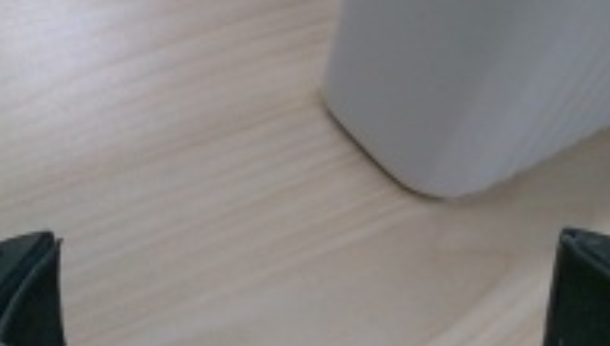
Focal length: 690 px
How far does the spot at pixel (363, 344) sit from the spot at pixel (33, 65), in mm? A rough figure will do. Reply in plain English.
Straight-line distance, the spot at pixel (33, 65) to the spot at pixel (363, 344): 144 mm.
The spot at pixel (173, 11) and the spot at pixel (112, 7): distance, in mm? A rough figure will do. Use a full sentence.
The spot at pixel (173, 11) and the spot at pixel (112, 7) are 23 mm apart.
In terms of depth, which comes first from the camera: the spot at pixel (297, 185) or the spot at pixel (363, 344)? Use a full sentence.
Of the spot at pixel (297, 185) and the spot at pixel (363, 344), the camera is closer to the spot at pixel (363, 344).
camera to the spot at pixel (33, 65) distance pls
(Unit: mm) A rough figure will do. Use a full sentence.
The range from the camera to the spot at pixel (33, 65) is 231 mm.
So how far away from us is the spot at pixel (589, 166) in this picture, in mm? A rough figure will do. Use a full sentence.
The spot at pixel (589, 166) has a depth from the camera of 254 mm.
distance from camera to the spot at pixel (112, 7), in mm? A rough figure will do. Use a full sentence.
The range from the camera to the spot at pixel (112, 7) is 260 mm.
